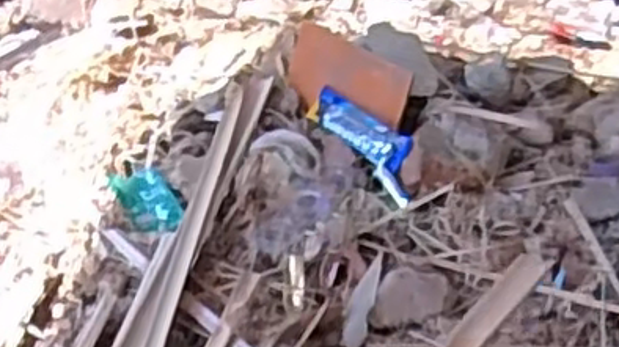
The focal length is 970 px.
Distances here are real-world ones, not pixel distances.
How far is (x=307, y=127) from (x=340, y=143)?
5.9cm

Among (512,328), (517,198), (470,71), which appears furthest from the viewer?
(470,71)

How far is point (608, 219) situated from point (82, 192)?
613 mm

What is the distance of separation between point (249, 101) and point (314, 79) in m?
0.092

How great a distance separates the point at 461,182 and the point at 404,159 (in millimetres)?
72

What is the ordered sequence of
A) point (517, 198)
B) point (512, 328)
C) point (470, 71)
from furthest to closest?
point (470, 71)
point (517, 198)
point (512, 328)

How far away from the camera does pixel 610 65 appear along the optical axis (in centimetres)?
131.9

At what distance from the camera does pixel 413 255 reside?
1.055m

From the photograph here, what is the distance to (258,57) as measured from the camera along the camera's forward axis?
4.405 ft

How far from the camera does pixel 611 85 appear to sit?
127.4cm

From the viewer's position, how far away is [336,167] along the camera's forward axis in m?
1.150

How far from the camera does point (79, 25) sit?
55.10 inches

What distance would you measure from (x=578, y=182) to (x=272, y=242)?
1.190 feet

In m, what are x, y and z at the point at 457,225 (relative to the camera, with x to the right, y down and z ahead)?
(0.166, 0.058, 1.072)

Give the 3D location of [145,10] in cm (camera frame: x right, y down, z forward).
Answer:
(-24.7, -24.7, 146.6)

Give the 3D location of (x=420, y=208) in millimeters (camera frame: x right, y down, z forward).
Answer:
(126, 39, 1092)

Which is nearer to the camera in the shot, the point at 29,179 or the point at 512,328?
the point at 512,328

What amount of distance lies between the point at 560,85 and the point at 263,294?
0.505 m

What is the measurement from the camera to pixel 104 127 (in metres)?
1.232

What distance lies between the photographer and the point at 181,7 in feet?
4.875

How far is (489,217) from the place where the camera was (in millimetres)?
1071

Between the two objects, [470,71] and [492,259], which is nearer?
[492,259]

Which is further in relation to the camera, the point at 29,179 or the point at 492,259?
the point at 29,179
